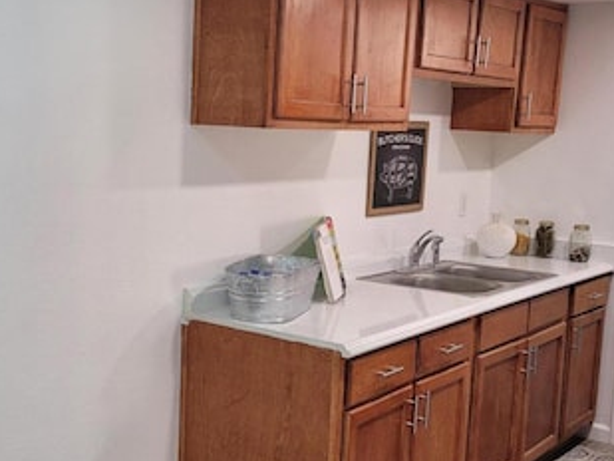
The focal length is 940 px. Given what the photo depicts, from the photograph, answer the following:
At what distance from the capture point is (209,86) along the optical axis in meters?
2.93

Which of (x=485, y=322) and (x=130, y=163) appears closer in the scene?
(x=130, y=163)

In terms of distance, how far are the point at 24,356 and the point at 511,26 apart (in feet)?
8.69

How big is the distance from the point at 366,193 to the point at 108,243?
4.91ft

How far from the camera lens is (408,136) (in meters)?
4.21

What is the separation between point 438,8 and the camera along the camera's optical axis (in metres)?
3.56

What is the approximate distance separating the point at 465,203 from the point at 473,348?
147 cm

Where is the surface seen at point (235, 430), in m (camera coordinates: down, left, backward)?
(0.63, 0.23, -2.95)

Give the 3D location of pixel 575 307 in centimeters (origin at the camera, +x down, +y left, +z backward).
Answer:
(34, -118, -430)

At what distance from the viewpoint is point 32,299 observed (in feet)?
8.18

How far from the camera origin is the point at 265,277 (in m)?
2.92

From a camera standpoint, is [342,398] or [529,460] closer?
[342,398]

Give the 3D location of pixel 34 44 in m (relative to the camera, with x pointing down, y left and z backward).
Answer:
(-0.49, 0.71, -2.42)

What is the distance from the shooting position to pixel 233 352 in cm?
293

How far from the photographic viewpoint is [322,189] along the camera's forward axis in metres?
3.66

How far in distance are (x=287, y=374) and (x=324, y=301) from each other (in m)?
0.56

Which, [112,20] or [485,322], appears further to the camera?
[485,322]

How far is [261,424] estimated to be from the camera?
289cm

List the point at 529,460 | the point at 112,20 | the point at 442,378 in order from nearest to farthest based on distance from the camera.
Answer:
the point at 112,20
the point at 442,378
the point at 529,460

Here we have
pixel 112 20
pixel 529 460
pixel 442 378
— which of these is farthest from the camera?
pixel 529 460

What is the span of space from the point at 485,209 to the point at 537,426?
4.25 ft

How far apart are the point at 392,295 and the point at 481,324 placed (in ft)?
1.10

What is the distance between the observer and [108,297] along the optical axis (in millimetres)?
2733
